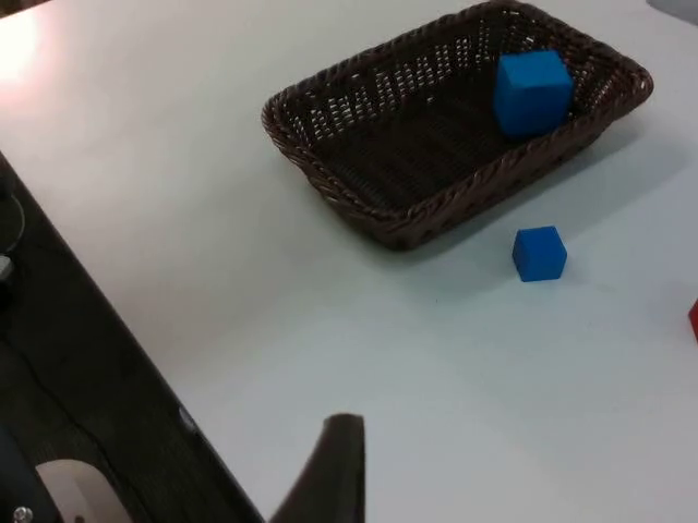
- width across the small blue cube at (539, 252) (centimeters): 4.0
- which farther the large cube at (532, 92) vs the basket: large cube
